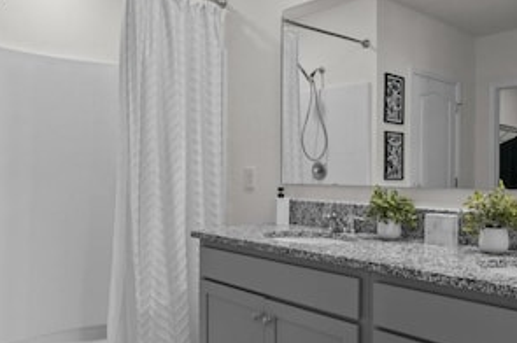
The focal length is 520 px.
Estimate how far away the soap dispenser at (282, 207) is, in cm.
250.8
